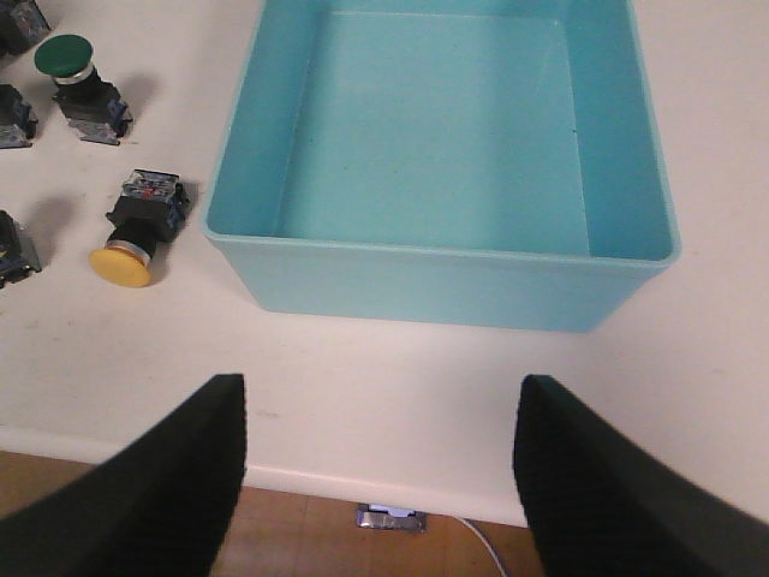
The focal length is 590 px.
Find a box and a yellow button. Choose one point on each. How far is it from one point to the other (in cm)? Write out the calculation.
Box: at (439, 161), depth ≈ 44.3 cm
Yellow button: at (113, 265), depth ≈ 37.8 cm
Gap across the image ≈ 22.7 cm
Depth gap = 44.3 - 37.8 = 6.5 cm
Distance = √(gap across the image² + depth gap²) = √(22.7² + 6.5²) = 23.6 cm
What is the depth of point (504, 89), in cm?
47.8
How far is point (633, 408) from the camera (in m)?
0.358
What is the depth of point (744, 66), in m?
0.496
